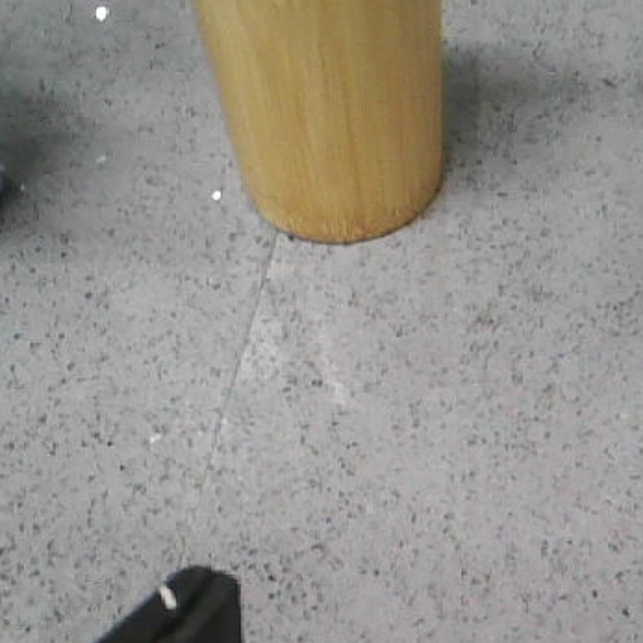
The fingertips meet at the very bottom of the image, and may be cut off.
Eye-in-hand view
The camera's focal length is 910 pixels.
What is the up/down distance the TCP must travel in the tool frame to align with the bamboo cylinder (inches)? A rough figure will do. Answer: 3 inches up
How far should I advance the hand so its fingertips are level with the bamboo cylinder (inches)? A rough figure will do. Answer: approx. 7 inches
